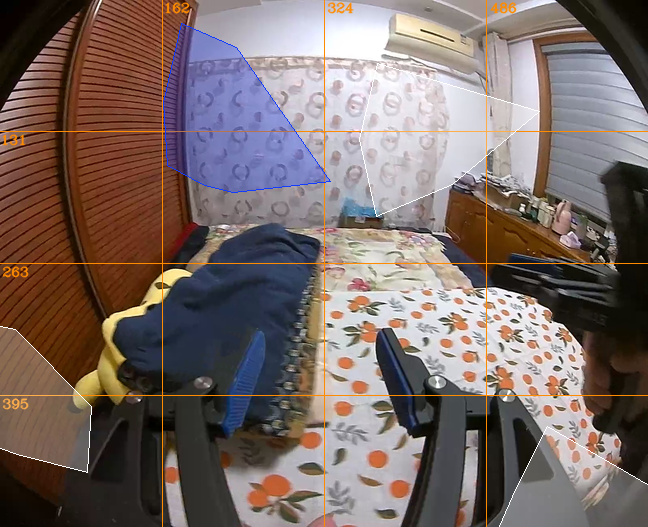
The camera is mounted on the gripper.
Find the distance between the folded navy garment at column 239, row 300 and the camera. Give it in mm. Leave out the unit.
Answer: 244
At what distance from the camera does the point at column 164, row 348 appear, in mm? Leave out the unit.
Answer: 181
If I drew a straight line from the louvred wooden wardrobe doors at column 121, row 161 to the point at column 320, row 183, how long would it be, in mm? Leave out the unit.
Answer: 1666
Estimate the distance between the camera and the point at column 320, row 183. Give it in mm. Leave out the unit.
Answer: 2048
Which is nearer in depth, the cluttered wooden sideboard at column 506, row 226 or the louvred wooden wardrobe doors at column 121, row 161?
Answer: louvred wooden wardrobe doors
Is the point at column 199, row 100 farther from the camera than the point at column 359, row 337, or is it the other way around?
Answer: point at column 199, row 100
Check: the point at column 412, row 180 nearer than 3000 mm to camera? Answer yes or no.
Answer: yes
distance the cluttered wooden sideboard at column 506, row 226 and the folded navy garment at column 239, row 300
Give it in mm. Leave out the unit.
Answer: 1865
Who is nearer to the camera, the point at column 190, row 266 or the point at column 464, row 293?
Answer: point at column 464, row 293
